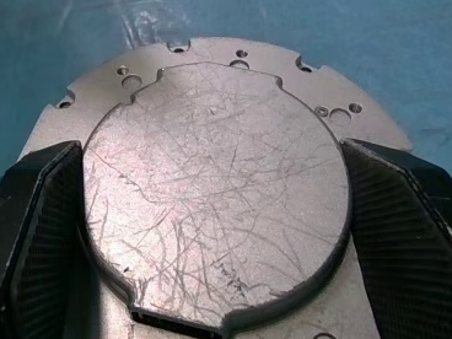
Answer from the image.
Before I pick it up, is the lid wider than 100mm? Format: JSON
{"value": false}
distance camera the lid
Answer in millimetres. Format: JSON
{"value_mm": 93}
